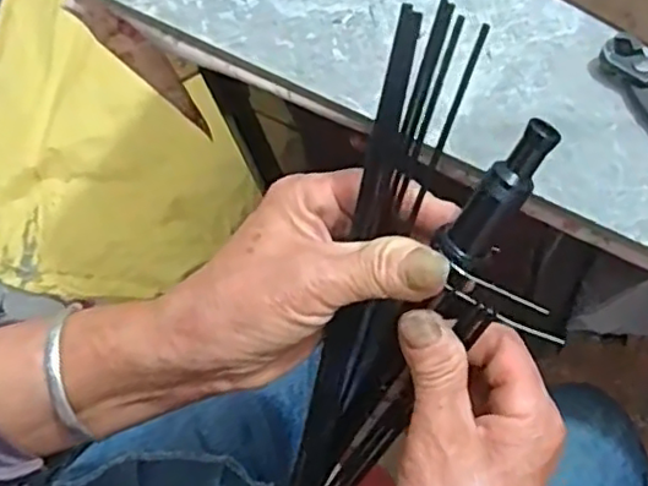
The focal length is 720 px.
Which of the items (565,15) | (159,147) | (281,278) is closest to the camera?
(281,278)

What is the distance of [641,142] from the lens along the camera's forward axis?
15.23 inches

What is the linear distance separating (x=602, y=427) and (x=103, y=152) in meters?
0.740

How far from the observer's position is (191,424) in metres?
0.571

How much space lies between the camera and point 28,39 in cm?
104.8

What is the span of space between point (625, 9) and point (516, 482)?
0.979 feet

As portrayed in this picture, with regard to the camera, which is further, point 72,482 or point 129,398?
point 72,482

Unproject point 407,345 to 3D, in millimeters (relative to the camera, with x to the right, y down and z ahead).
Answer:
(34, 42, 289)

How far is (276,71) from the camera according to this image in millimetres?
453

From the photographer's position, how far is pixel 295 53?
0.456m

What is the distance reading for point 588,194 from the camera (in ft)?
1.241

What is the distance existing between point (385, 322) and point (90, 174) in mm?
754

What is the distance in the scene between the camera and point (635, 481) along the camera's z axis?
19.93 inches

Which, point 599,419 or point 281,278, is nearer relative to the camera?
point 281,278

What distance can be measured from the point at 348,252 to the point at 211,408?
326mm

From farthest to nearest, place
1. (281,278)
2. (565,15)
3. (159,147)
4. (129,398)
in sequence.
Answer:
(159,147) → (565,15) → (129,398) → (281,278)

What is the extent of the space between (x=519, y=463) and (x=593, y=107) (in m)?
0.231

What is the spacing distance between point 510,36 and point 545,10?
31 millimetres

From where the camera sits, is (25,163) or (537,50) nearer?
(537,50)

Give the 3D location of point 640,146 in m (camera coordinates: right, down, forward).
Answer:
(0.180, -0.056, 0.386)

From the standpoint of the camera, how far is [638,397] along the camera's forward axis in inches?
41.30

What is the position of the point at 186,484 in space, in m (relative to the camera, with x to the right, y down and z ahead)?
(-0.094, 0.172, 0.535)

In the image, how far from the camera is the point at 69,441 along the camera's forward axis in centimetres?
34.0
